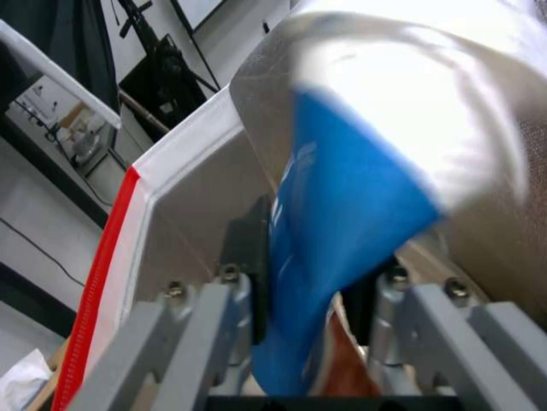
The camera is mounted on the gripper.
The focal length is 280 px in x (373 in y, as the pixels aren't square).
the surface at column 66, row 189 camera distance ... 1.10 metres
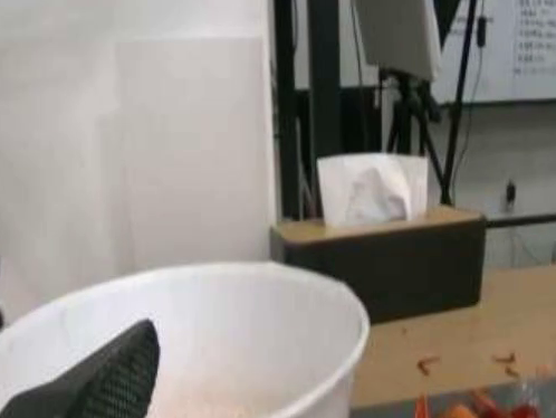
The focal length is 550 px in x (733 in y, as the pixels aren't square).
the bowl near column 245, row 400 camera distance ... 0.40 metres
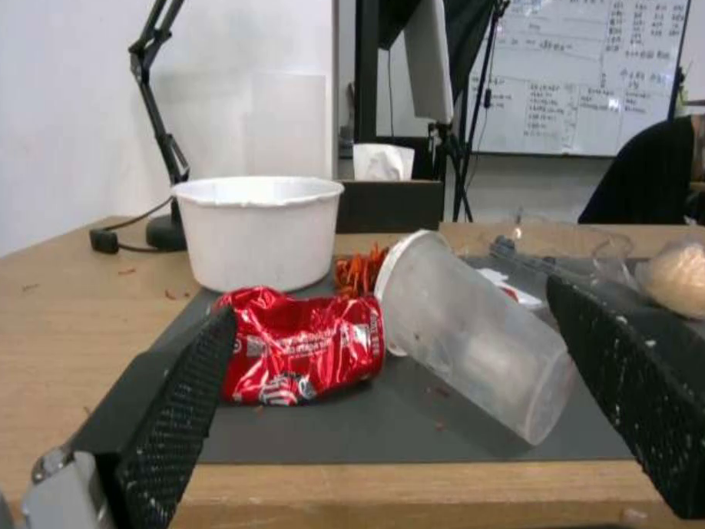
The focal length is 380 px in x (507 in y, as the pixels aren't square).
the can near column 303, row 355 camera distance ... 0.28 metres
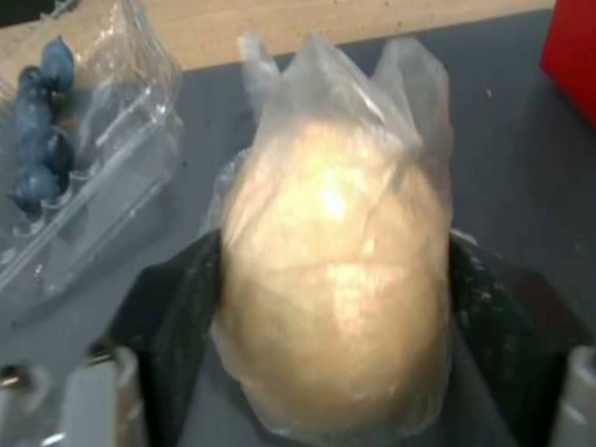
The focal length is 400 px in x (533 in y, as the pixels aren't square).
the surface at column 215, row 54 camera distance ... 0.31 metres
